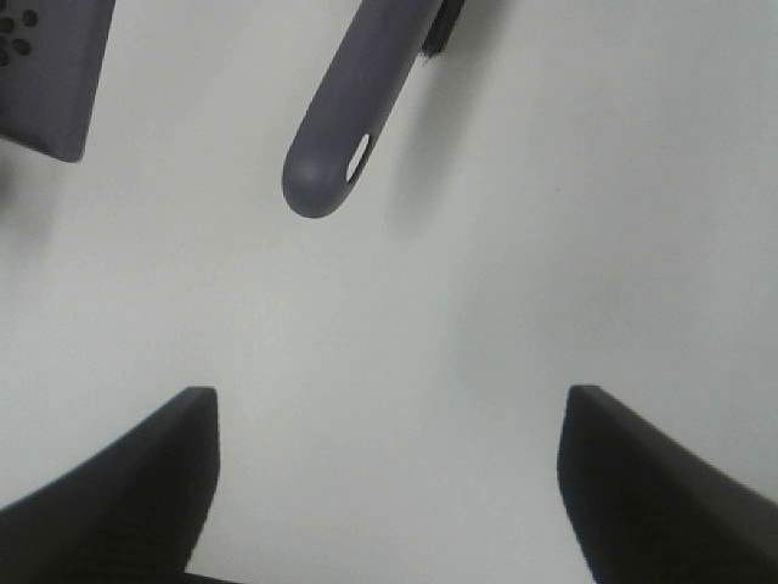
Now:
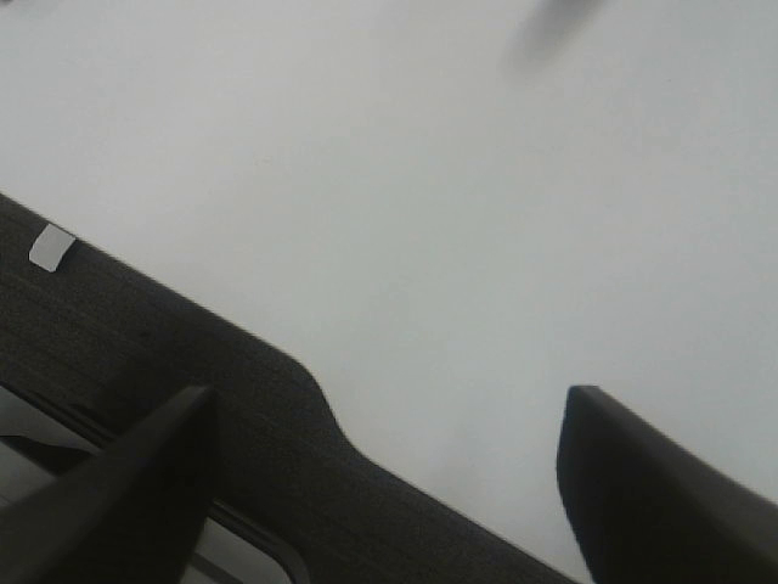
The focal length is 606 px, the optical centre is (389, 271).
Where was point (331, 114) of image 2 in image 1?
[243, 353]
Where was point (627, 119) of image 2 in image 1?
[529, 261]
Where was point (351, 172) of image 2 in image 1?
[283, 407]
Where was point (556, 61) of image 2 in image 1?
[442, 218]
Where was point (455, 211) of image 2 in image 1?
[392, 414]
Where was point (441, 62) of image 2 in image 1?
[331, 257]
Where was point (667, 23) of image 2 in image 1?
[544, 133]
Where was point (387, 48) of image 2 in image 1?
[272, 259]
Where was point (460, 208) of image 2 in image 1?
[396, 410]
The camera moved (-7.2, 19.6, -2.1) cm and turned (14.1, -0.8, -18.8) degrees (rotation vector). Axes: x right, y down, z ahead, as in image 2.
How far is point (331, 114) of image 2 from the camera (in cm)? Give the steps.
In image 1: (243, 353)
Lens distortion: small
Corrected for the turn = (243, 353) rotated by (-14.1, 0.8, 18.8) degrees = (199, 455)
Parallax in y = 455 - 114 = 341 px
Pixels from centre = 455 - 271 = 184 px
Depth = (focal length · move down - pixels from centre · move ahead) / parallax = (606 · 19.6 - 184 · (-2.1)) / 341 = (11877.6 - (-386.4)) / 341 = 12264 / 341 = 36.0 cm
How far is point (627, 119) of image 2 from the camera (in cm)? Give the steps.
In image 1: (529, 261)
Lens distortion: small
Corrected for the turn = (529, 261) rotated by (-14.1, 0.8, 18.8) degrees = (514, 460)
Parallax in y = 460 - 119 = 341 px
Pixels from centre = 460 - 271 = 189 px
Depth = (focal length · move down - pixels from centre · move ahead) / parallax = (606 · 19.6 - 189 · (-2.1)) / 341 = (11877.6 - (-396.9)) / 341 = 12274.5 / 341 = 36.0 cm
